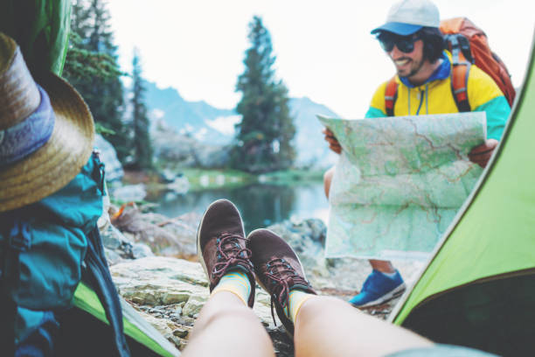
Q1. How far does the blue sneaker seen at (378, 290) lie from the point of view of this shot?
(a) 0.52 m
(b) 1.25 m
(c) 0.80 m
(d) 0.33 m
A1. (b) 1.25 m

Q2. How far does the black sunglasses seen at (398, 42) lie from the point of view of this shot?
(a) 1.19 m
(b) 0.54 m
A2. (a) 1.19 m

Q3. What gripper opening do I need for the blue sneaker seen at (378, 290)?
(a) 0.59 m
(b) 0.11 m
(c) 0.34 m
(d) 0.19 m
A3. (b) 0.11 m

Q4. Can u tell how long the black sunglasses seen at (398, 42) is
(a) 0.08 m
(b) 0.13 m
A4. (b) 0.13 m

